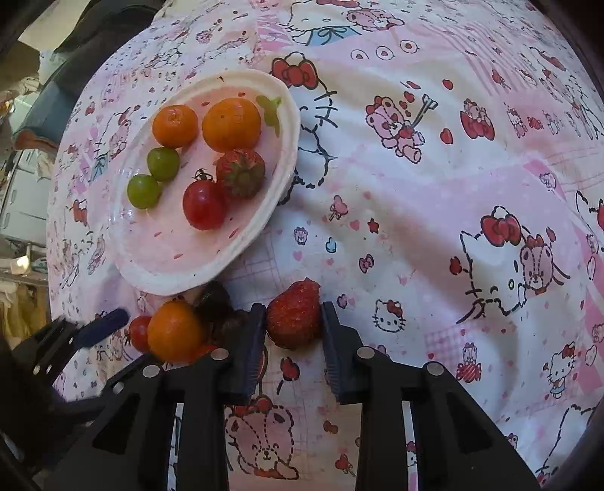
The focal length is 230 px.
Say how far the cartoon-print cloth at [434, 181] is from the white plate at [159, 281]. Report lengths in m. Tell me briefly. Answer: Best guess: 0.183 m.
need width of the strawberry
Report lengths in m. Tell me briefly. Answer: It measures about 0.027 m.
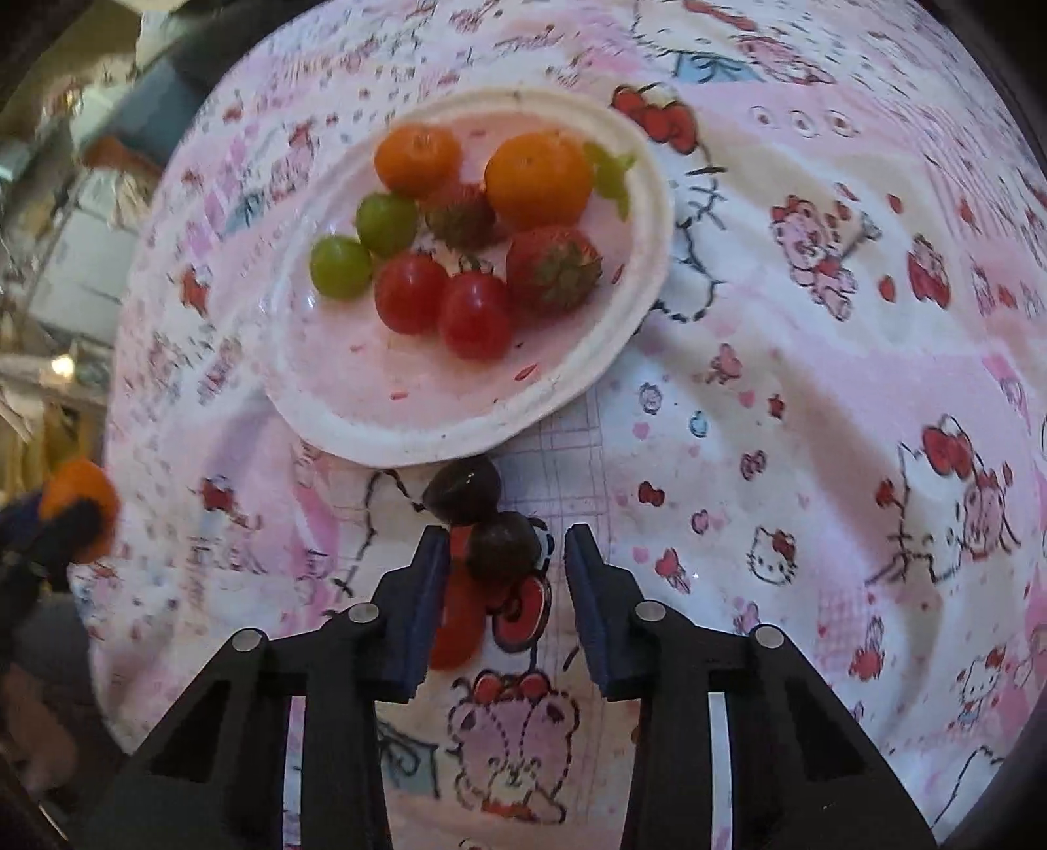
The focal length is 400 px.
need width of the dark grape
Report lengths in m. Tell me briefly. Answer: It measures about 0.025 m.
